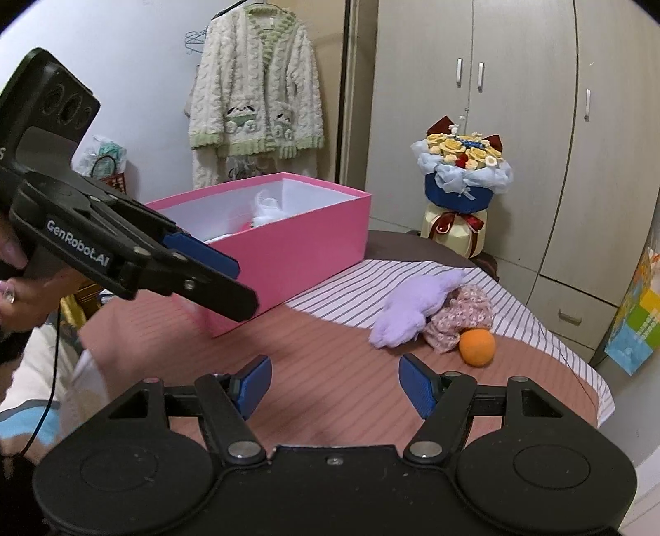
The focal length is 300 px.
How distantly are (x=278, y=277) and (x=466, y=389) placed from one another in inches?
11.72

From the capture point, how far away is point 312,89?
1056 mm

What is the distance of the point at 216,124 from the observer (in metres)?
0.906

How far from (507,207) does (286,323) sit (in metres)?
0.854

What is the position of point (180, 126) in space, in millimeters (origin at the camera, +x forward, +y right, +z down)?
(1328, -818, -881)

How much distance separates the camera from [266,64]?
93.0 cm

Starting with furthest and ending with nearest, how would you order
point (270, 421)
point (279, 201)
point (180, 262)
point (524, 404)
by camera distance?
point (279, 201) → point (270, 421) → point (180, 262) → point (524, 404)

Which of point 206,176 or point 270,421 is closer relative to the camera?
point 270,421

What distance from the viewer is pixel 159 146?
4.258 feet

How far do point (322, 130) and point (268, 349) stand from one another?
3.642 feet

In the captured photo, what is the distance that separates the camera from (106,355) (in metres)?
0.274

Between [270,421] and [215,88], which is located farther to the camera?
[215,88]

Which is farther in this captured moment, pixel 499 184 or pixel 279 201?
pixel 499 184

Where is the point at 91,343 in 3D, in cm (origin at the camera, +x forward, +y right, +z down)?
(28.8, -29.8, 6.5)

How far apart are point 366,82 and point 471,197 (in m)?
0.815

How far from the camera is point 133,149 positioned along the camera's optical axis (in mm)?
1196

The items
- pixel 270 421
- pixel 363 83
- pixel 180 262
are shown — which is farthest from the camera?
pixel 363 83

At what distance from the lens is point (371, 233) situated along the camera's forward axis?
61.3 cm

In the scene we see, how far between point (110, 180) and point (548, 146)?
174.6cm

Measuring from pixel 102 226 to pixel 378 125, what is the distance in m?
1.096

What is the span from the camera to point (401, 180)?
104.0 centimetres

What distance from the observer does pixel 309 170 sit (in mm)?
1322

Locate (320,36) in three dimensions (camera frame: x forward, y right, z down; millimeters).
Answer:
(1018, -56, -1128)
